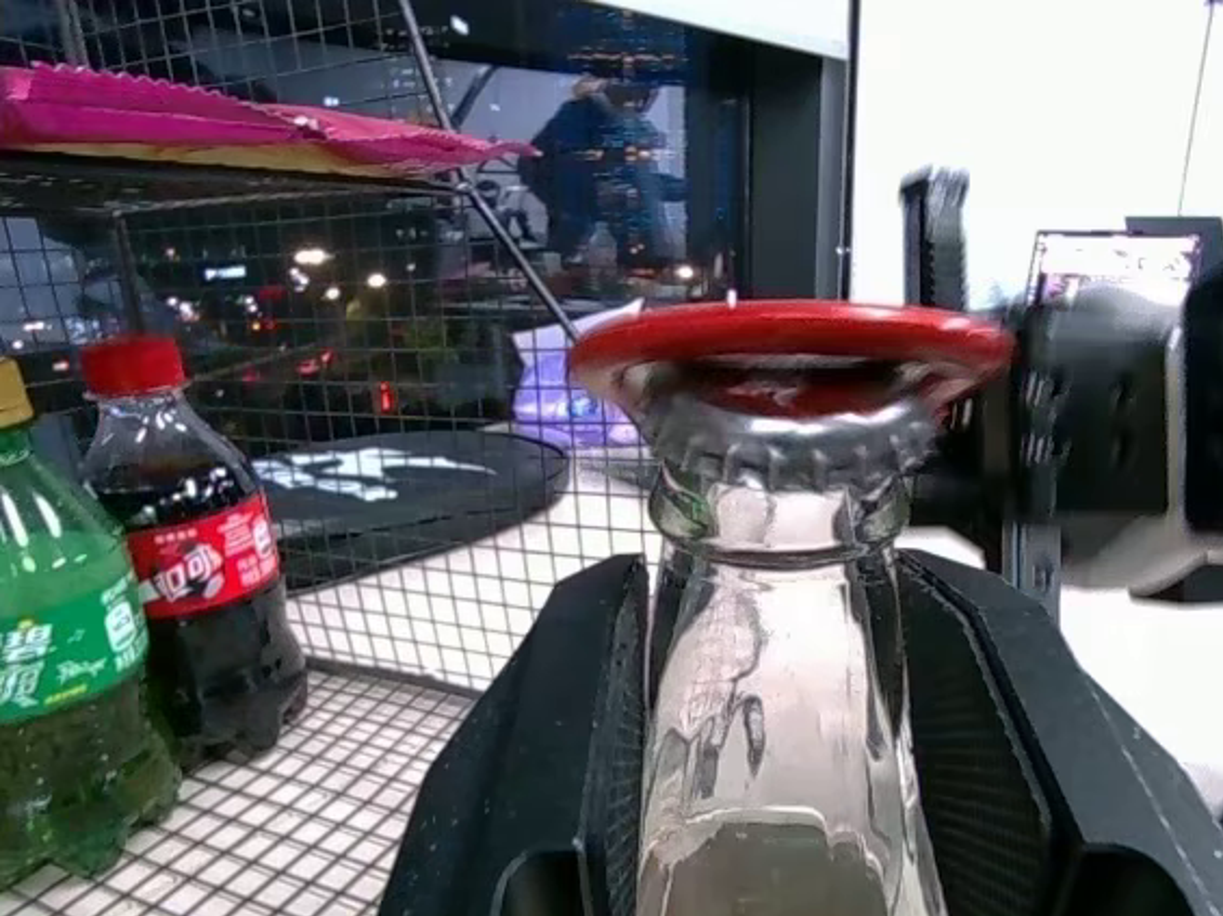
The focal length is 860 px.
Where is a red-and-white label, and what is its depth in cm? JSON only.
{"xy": [204, 564], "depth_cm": 29.4}
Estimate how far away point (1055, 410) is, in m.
0.147
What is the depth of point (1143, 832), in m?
0.058
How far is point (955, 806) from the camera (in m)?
0.076
